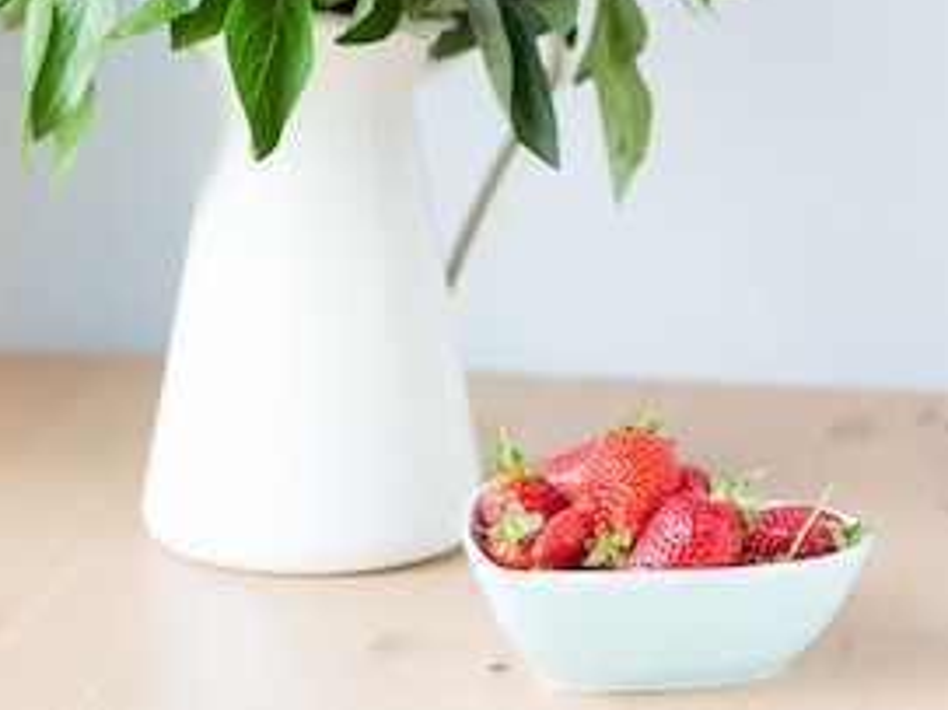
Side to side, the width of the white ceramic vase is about 0.11 metres.
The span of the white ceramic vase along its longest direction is 0.21 metres.
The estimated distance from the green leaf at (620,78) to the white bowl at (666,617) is 0.27 metres.
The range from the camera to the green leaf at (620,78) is 1.70 metres.
